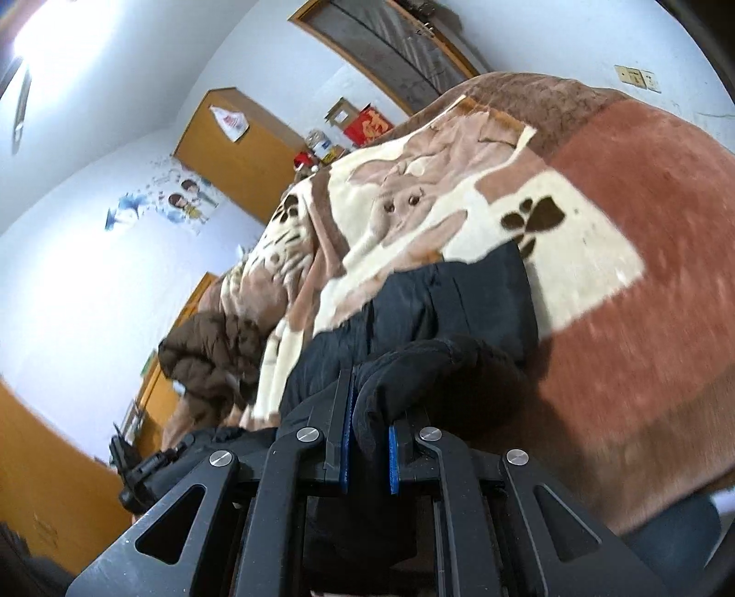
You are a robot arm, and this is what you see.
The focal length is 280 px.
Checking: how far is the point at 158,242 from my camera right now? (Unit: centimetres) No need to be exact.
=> 169 centimetres
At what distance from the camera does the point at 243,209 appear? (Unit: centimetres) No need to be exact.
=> 256 centimetres
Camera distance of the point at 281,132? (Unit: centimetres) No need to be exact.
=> 223 centimetres
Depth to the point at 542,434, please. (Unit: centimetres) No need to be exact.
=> 21 centimetres
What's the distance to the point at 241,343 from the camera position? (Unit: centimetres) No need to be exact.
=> 93 centimetres
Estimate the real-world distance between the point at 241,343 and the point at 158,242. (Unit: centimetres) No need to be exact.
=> 150 centimetres
